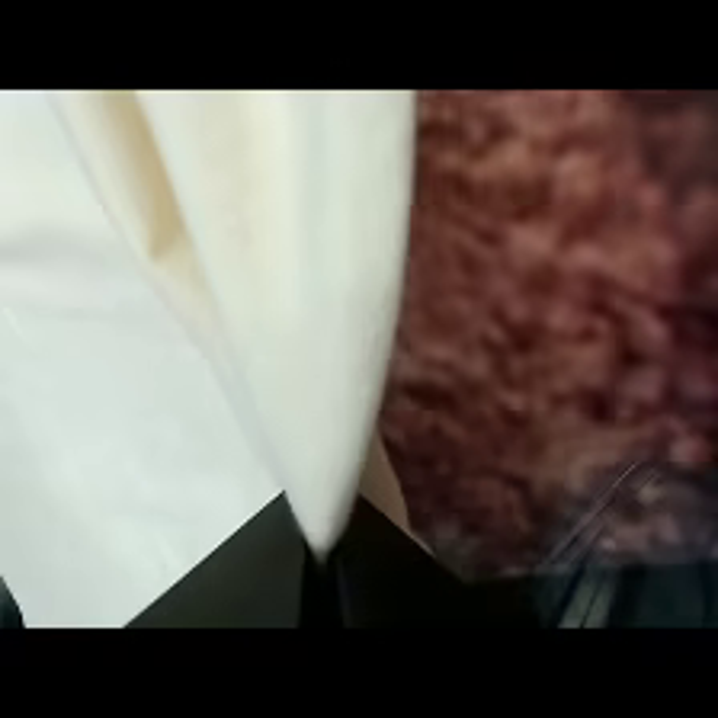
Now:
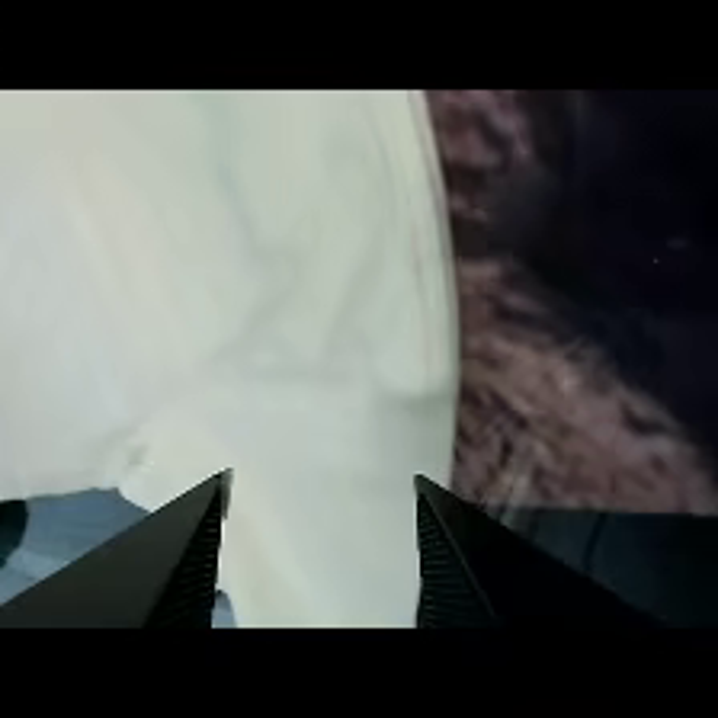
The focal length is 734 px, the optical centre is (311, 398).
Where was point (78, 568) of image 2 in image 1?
on the gripper
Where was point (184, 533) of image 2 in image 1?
on the gripper
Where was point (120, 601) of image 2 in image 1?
on the gripper
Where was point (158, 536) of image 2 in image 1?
on the gripper
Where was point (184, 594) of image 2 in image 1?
on the gripper
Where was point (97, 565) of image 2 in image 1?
on the gripper
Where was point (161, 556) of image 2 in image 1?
on the gripper
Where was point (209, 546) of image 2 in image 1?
on the gripper
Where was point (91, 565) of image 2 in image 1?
on the gripper
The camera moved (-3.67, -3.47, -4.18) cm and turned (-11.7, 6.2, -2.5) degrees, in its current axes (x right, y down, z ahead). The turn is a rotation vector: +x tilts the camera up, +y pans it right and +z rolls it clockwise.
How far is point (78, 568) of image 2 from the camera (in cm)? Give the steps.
Match in image 1: it moves with the camera, so can't triangulate
Depth by eye ≈ 13.7 cm
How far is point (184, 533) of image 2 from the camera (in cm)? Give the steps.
Match in image 1: it moves with the camera, so can't triangulate
Depth by eye ≈ 15.6 cm
